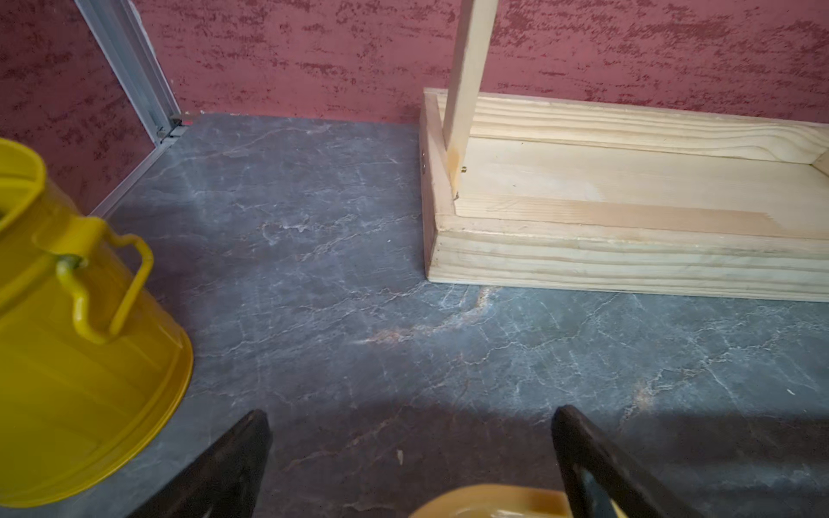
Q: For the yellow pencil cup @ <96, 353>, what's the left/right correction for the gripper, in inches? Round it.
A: left by 5
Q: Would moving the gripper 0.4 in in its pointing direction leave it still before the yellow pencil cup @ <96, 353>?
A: Yes.
